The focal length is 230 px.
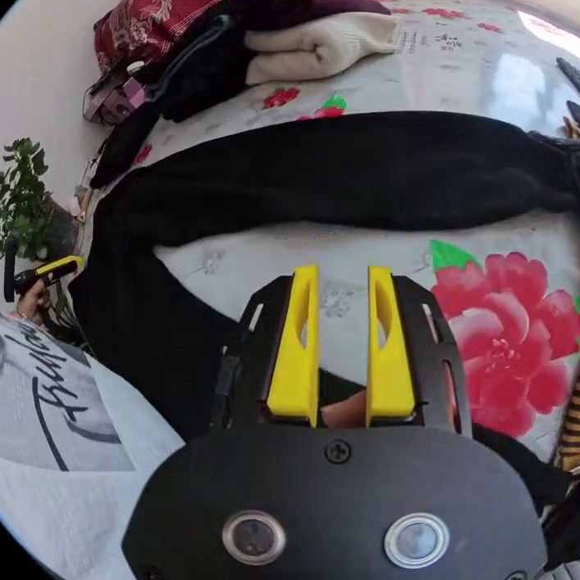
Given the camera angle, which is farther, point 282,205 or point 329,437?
point 282,205

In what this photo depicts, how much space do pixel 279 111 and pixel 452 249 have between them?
35.3 centimetres

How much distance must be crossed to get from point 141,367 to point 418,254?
0.38 metres

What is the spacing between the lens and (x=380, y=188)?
0.21 m

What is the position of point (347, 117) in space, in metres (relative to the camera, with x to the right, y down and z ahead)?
(0.067, -0.223, 0.241)

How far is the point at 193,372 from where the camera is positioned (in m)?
0.26

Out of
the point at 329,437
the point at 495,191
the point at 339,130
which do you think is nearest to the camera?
the point at 329,437

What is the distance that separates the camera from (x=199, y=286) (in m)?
0.30

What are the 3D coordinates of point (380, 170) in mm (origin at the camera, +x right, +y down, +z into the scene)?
(93, -127, 211)

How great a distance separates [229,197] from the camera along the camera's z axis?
28.4 cm

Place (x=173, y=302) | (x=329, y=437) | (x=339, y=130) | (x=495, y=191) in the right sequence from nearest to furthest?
1. (x=329, y=437)
2. (x=495, y=191)
3. (x=339, y=130)
4. (x=173, y=302)

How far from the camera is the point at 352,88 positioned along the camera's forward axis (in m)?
0.28

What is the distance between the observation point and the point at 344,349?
20.3 centimetres

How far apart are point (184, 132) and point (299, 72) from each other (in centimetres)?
30.3

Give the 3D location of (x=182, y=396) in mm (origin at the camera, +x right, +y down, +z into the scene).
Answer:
(-137, 131, 258)

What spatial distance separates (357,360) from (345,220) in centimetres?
13.9

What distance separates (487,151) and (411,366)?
0.27 meters

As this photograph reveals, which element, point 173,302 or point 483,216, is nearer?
point 483,216

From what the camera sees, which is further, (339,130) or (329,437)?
(339,130)

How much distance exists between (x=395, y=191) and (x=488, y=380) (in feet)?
0.66

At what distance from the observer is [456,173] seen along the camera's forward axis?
176mm

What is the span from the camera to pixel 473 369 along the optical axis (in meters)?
0.15

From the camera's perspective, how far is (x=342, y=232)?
0.23 meters
